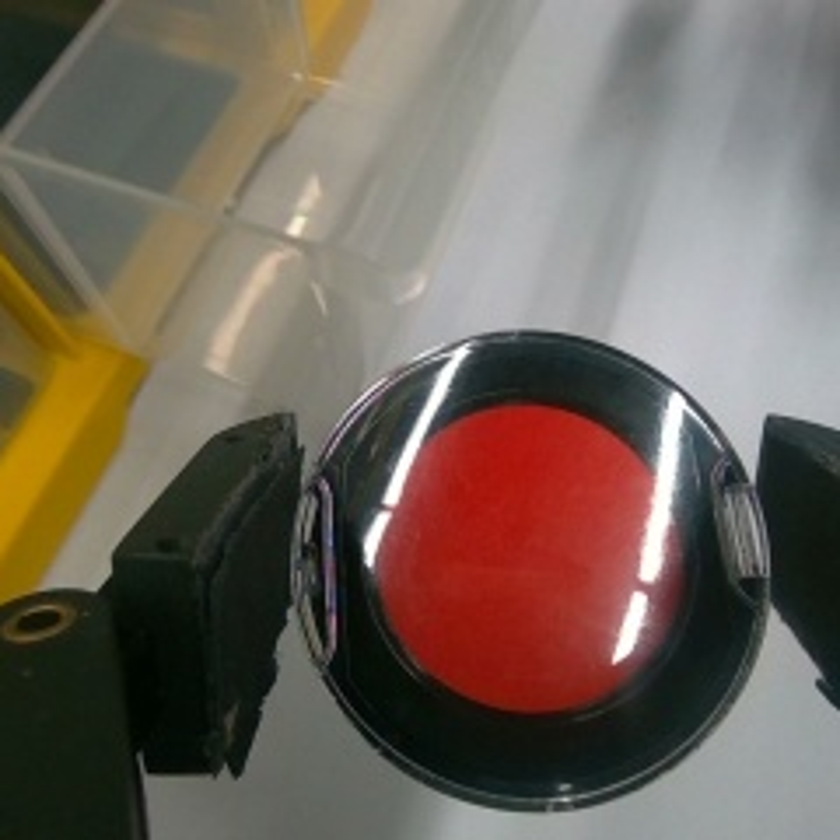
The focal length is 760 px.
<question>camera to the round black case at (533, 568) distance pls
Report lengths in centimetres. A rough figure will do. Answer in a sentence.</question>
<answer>Seen from the camera, the round black case at (533, 568) lies at a depth of 8 cm.</answer>
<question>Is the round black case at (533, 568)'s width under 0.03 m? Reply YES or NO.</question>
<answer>NO</answer>
